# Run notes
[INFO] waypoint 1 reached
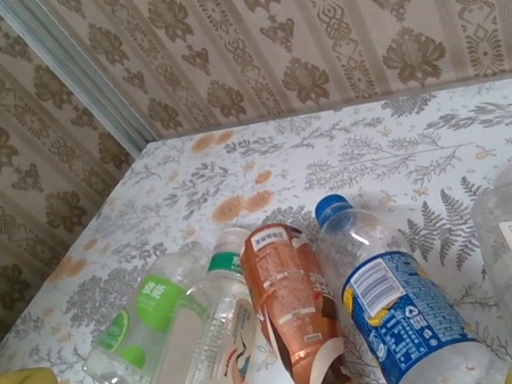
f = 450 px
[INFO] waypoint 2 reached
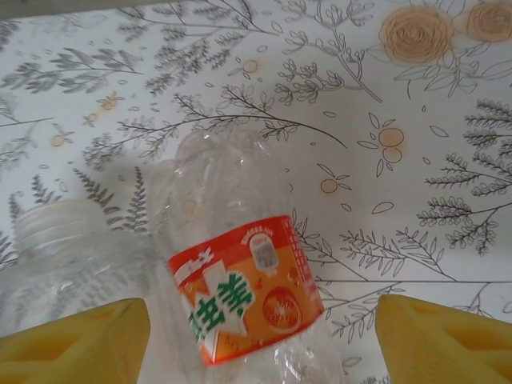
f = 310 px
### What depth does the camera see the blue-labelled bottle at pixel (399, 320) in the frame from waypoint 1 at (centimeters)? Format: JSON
{"result_cm": 23.9}

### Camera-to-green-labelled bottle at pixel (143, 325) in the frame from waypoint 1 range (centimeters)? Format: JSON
{"result_cm": 36.0}

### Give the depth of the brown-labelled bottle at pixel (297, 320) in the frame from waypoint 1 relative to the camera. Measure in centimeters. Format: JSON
{"result_cm": 28.8}

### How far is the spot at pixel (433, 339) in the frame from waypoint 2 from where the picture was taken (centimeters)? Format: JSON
{"result_cm": 6.4}

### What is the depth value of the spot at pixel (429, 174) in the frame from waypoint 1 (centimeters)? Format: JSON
{"result_cm": 38.5}

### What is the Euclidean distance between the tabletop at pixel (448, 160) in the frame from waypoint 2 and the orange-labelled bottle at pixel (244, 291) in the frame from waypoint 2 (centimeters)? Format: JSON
{"result_cm": 12.7}

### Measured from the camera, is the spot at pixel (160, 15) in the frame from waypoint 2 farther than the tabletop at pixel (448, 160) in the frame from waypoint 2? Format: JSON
{"result": true}

